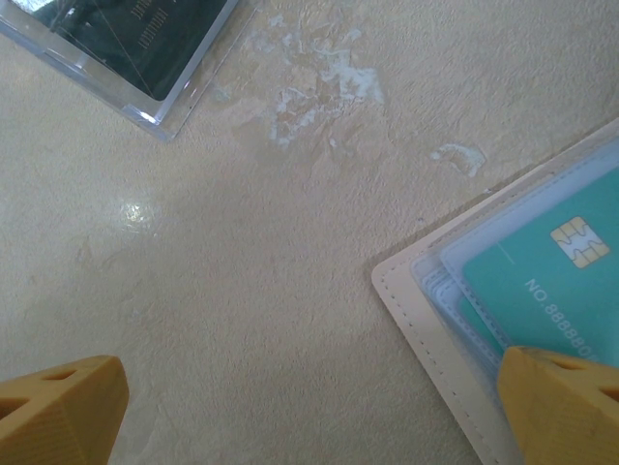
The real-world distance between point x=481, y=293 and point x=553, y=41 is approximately 79 millimeters.
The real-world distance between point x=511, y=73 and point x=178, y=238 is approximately 124 millimeters.
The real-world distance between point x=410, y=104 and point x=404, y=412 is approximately 94 millimeters.
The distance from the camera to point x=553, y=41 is 112 millimeters.
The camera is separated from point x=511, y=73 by 114 millimeters.
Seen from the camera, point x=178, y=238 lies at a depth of 140 millimeters.
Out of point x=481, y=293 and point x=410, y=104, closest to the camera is point x=481, y=293.
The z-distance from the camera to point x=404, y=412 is 108 millimeters.
